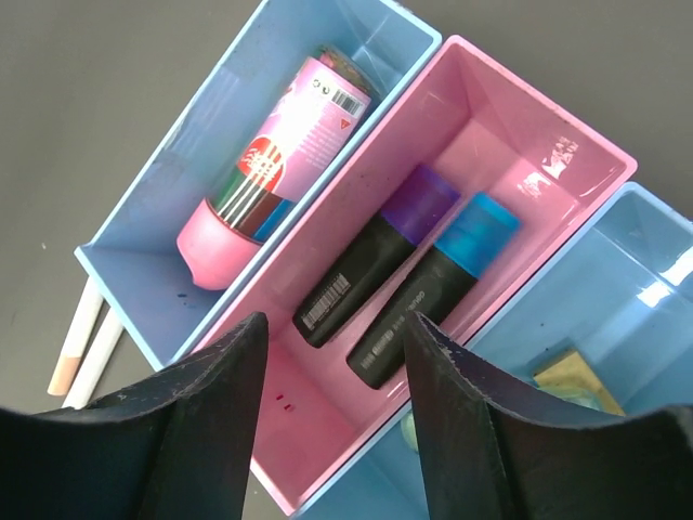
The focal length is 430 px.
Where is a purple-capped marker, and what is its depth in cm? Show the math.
Pixel: (374, 260)
Edge pixels: (303, 337), (441, 178)
Apparent size = √((441 − 303)² + (337 − 178)²) = 211 px
Physical size ≈ 10.6 cm
Distance from the camera = focal length × physical size / apparent size = 430 × 10.6 / 211 = 21.6 cm
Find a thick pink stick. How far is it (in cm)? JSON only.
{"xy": [287, 141], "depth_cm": 19.1}
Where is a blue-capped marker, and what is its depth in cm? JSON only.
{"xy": [433, 287], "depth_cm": 19.5}
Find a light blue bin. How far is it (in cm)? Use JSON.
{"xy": [141, 233], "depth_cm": 21.1}
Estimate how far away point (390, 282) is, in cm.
21.6
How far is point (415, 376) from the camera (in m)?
0.128
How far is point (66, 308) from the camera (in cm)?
29.8
